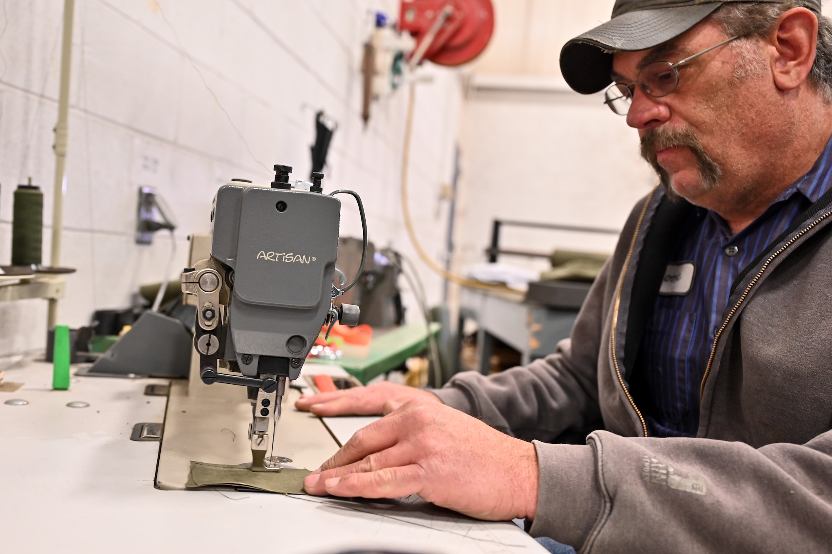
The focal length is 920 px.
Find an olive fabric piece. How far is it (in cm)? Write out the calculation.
Pixel: (246, 478)
Endpoints: (188, 476), (303, 483)
Apparent size = sqrt((303 - 188)^2 + (483 - 476)^2) = 115 px
Physical size ≈ 10.2 cm
Distance = focal length * physical size / apparent size = 920 * 10.2 / 115 = 81.6 cm
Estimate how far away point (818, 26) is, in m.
1.038
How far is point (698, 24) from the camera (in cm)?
103.6
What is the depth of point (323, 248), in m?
0.812
